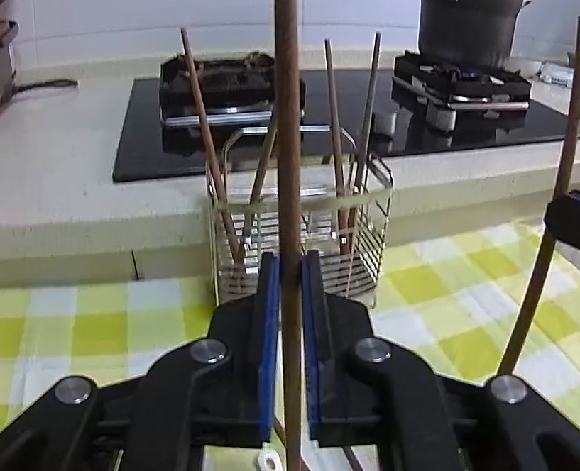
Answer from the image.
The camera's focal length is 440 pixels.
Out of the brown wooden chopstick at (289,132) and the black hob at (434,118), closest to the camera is the brown wooden chopstick.
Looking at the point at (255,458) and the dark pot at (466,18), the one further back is the dark pot at (466,18).
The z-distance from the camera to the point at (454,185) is 48.5 centimeters.
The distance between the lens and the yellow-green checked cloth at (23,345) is 36.8 centimeters.
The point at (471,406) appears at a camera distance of 7.4 centimeters.
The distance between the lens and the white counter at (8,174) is 45.8 centimeters.
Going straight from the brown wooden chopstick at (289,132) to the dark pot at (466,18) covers 69.8 centimeters.
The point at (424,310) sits 44.5 centimeters from the camera.
